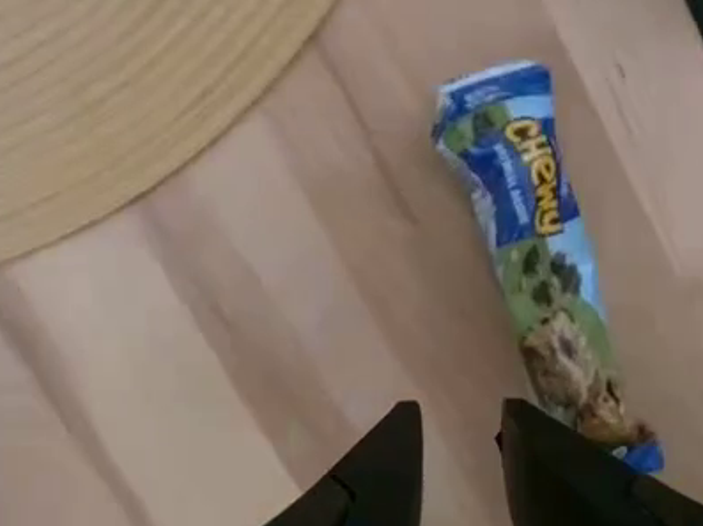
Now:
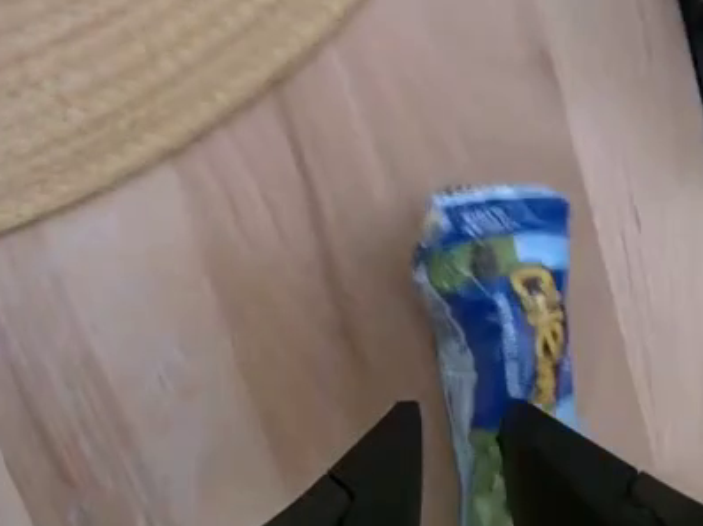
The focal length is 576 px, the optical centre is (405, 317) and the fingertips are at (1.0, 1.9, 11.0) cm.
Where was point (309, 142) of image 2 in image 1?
[348, 76]
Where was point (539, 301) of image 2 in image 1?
[530, 143]
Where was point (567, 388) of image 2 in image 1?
[571, 209]
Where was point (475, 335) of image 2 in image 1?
[488, 178]
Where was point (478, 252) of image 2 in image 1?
[478, 118]
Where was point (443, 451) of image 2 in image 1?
[485, 271]
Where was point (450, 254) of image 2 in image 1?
[458, 124]
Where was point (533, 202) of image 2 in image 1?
[519, 73]
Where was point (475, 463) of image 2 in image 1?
[505, 270]
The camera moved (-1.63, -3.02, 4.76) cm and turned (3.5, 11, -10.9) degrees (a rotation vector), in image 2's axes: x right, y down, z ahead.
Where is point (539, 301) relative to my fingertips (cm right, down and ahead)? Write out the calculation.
Match in image 1: (530, 143)
Lens distortion: small
With the camera's turn undone = (530, 143) rotated by (-3.5, -11, 10.9) degrees = (443, 200)
Parallax in y = 200 - 301 = -101 px
Pixels from centre = 200 - 317 = -117 px
Depth = (focal length * move down - pixels from centre * move ahead) / parallax = (576 * (-3.02) - (-117) * 4.76) / (-101) = (-1739.52 - (-556.92)) / (-101) = -1182.6 / (-101) = 11.7 cm
Right of the camera = (x - centre x) * depth / focal length = (539 - 405) * 11.7 / 576 = 2.7 cm
Down from the camera = (y - centre y) * depth / focal length = (301 - 317) * 11.7 / 576 = -0.3 cm
From the fingertips = (right, down, depth) - fingertips = (2.7, -0.3, 11.7) - (1.0, 1.9, 11.0) = (1.7, -2.2, 0.7) cm
Between the fingers? no
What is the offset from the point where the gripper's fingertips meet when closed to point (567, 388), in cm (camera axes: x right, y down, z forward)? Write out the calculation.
Match in image 1: (571, 209)
Lens distortion: small
With the camera's turn undone = (571, 209) rotated by (-3.5, -11, 10.9) degrees = (469, 270)
Parallax in y = 270 - 388 = -118 px
Pixels from centre = 270 - 317 = -47 px
Depth = (focal length * move down - pixels from centre * move ahead) / parallax = (576 * (-3.02) - (-47) * 4.76) / (-118) = (-1739.52 - (-223.72)) / (-118) = -1515.8 / (-118) = 12.8 cm
Right of the camera = (x - centre x) * depth / focal length = (567 - 405) * 12.8 / 576 = 3.6 cm
Down from the camera = (y - centre y) * depth / focal length = (388 - 317) * 12.8 / 576 = 1.6 cm
From the fingertips = (right, down, depth) - fingertips = (3.6, 1.6, 12.8) - (1.0, 1.9, 11.0) = (2.6, -0.3, 1.8) cm
Between the fingers? no
